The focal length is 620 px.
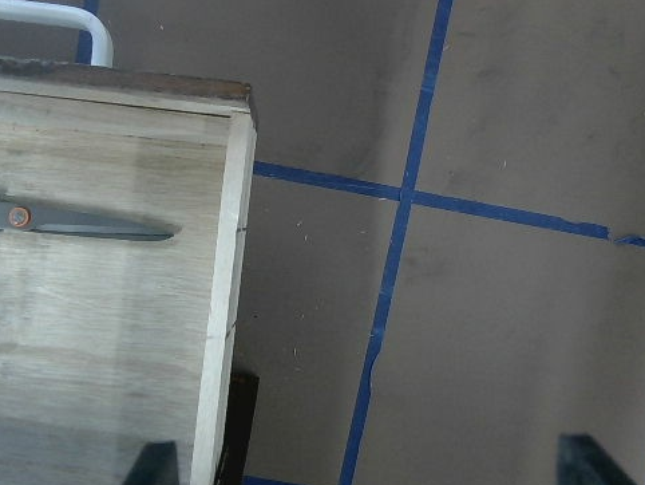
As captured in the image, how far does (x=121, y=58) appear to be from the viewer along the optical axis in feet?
1.420

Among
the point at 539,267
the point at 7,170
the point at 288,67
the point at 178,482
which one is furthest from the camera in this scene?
the point at 539,267

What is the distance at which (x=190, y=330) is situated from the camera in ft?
1.121

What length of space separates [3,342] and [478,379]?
0.328 m

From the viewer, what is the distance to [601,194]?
459 millimetres

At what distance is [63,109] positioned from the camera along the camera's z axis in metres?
0.302

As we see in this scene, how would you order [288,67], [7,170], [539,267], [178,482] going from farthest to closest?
[539,267], [288,67], [7,170], [178,482]

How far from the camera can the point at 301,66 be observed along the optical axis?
43.7cm

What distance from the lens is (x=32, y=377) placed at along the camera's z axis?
336 millimetres

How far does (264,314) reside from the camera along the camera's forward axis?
0.464 metres

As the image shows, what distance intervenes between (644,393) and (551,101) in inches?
9.28

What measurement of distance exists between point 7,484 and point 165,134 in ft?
0.681

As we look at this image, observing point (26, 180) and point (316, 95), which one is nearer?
point (26, 180)

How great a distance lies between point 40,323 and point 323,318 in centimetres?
20.1

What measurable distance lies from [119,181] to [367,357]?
0.755ft

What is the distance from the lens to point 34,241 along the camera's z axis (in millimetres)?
336

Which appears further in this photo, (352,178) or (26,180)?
(352,178)

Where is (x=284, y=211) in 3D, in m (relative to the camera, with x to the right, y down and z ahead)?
(-0.028, -0.023, 0.453)

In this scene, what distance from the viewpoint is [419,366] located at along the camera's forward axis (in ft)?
1.555

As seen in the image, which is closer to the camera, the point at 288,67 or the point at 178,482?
the point at 178,482

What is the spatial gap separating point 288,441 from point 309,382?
0.163 ft

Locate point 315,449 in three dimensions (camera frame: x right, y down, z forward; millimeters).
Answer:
(-6, 159, 481)

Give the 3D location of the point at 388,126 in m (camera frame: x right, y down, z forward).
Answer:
(0.048, -0.083, 0.446)
